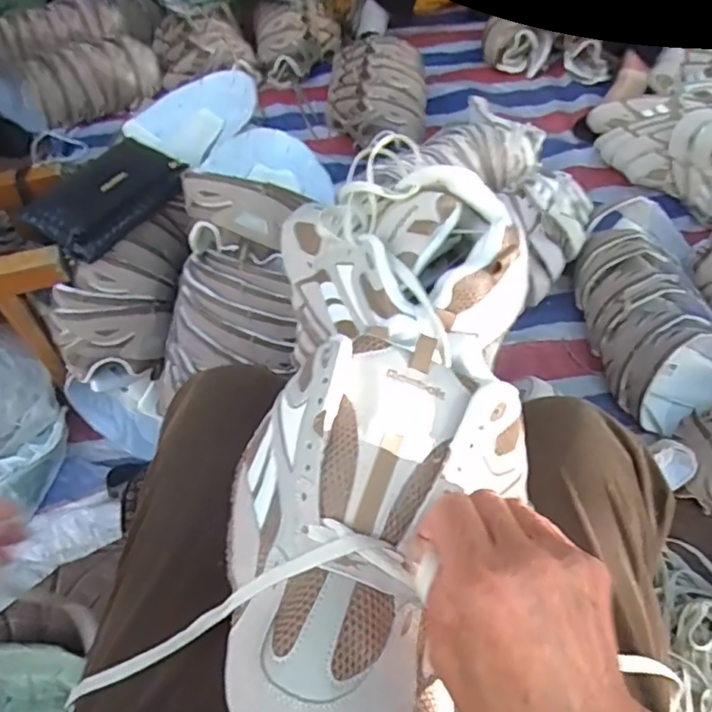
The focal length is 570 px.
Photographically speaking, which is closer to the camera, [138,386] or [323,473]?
[323,473]

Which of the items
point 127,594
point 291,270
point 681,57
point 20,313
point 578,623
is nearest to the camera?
point 578,623

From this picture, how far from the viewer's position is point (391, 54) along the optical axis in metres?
1.231

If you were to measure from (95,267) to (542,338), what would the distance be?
2.183 ft

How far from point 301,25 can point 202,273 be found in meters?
0.865

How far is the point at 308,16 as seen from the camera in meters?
1.319

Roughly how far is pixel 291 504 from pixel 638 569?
0.239 m

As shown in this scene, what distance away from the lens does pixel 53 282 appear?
743mm

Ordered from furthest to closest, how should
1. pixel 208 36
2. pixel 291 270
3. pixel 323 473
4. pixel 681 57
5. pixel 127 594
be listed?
pixel 208 36 → pixel 681 57 → pixel 291 270 → pixel 127 594 → pixel 323 473

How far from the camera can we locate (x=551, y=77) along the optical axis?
4.474 ft

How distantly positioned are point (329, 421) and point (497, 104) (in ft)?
4.118

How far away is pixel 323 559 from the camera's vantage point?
28.5 cm

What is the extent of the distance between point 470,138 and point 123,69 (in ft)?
2.714

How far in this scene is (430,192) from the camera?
0.412 m

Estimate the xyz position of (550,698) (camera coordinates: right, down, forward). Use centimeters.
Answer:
(7.0, 12.4, 20.8)

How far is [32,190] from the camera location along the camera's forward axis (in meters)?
0.791

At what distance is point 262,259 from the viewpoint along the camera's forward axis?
2.463 ft

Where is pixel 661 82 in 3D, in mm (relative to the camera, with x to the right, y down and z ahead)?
(637, -571, 1197)

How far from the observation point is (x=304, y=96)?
143.5 centimetres

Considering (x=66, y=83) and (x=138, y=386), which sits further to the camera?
(x=66, y=83)

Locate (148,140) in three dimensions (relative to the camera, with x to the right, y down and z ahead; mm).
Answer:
(-326, -338, 901)

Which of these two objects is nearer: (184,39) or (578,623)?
(578,623)

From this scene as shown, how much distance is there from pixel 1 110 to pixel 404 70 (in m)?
0.978
